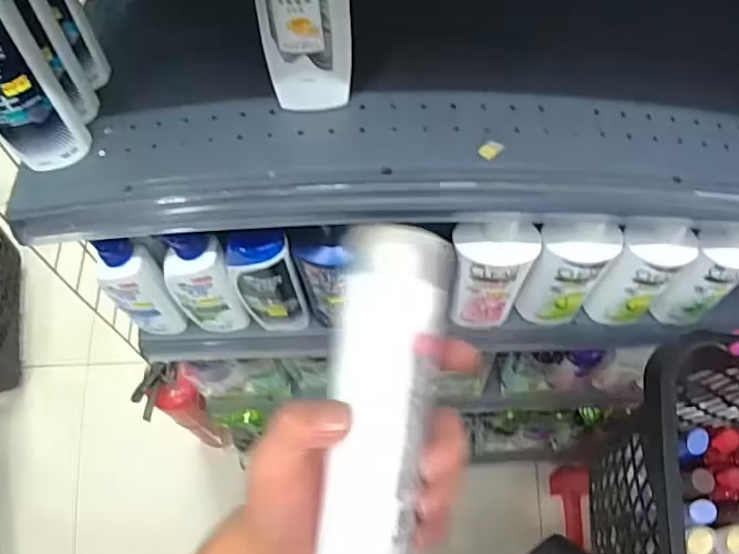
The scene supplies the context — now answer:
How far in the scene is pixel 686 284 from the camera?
675mm

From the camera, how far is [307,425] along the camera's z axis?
0.287 metres

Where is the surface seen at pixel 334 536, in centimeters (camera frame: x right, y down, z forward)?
(-1.8, 13.0, 29.5)

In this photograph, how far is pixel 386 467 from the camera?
29.2cm

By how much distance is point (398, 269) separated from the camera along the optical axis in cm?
30.2

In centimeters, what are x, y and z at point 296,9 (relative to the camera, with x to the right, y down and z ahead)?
(-5.0, -18.7, 40.3)

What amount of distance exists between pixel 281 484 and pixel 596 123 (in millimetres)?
388

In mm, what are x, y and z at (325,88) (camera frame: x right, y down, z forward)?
(-35, -150, 477)

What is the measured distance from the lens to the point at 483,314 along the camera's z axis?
0.720 meters

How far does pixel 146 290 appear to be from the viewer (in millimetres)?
663

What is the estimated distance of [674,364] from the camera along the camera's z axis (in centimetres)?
61.4

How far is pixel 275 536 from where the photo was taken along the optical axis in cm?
30.8

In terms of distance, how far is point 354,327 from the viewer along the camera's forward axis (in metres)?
0.308
